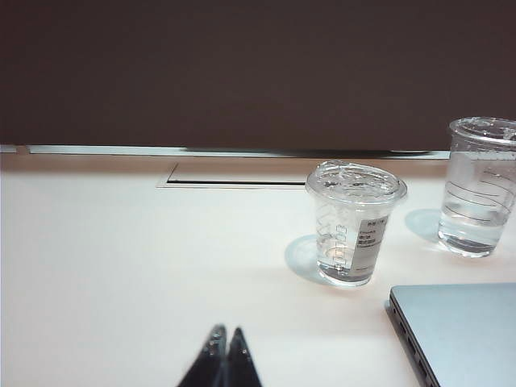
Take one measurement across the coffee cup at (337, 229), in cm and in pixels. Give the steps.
Real size ≈ 12.2 cm
Edge pixels: (320, 271), (365, 165)
Size in the image = √((365 − 320)² + (271 − 165)²) = 115 px
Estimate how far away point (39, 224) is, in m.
0.489
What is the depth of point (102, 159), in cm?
71.9
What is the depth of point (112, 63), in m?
0.655
